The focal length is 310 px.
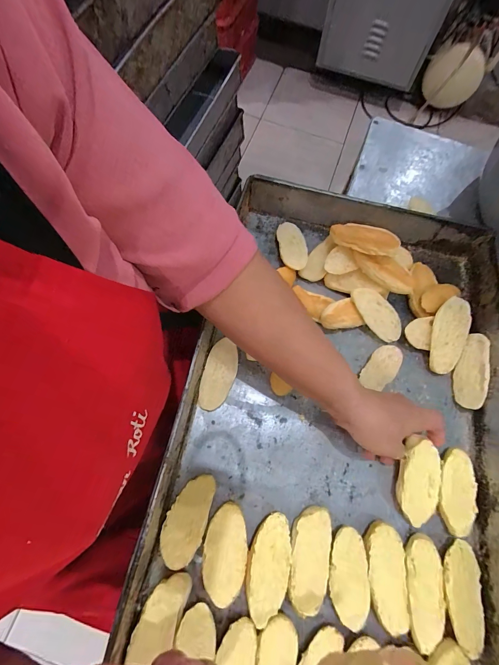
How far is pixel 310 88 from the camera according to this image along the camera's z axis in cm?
161.5

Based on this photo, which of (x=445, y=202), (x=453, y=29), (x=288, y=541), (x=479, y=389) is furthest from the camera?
(x=453, y=29)

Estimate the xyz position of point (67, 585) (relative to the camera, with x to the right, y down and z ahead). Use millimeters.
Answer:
(-190, 265, 319)

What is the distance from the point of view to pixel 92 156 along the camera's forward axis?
161 millimetres

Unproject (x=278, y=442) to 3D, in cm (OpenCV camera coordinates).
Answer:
(3.6, 13.5, 37.6)

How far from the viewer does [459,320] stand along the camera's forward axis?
1.326 ft

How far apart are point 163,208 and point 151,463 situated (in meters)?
0.281

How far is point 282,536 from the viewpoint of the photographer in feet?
1.089

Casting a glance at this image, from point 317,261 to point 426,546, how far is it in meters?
0.369

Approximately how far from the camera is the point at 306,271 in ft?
1.464

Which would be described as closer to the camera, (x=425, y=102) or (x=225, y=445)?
(x=225, y=445)

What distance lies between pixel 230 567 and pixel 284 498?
0.088 m

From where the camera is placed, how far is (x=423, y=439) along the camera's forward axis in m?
0.353

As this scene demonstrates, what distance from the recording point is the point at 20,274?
141 millimetres

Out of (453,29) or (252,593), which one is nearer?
(252,593)

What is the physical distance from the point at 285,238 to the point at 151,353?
29.5 centimetres

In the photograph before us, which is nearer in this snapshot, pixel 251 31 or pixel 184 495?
pixel 184 495

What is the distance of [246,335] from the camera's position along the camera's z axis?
286 millimetres

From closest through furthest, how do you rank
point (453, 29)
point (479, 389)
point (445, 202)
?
1. point (479, 389)
2. point (445, 202)
3. point (453, 29)

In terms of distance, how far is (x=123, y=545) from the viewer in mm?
345

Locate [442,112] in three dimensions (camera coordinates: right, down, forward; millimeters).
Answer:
(981, -1118, 1578)

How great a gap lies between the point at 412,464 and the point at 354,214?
345 mm

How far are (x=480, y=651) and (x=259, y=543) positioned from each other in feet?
0.776
